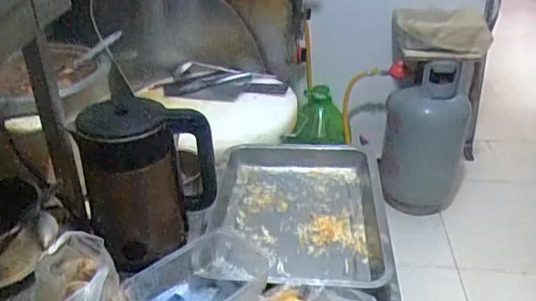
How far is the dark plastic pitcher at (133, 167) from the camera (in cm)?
81.7
